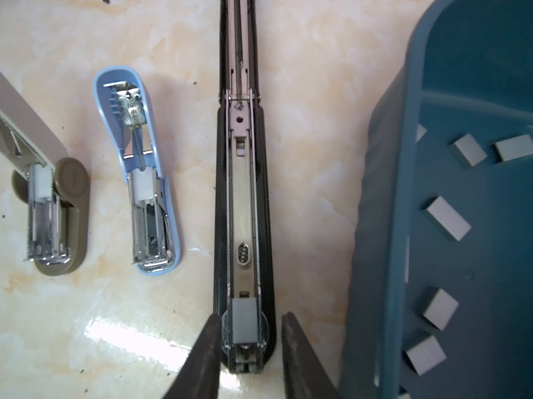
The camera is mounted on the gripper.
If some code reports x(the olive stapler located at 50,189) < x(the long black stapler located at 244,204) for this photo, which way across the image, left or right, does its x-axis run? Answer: Right
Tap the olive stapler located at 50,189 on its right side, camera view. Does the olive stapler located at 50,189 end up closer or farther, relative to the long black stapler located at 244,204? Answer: Farther
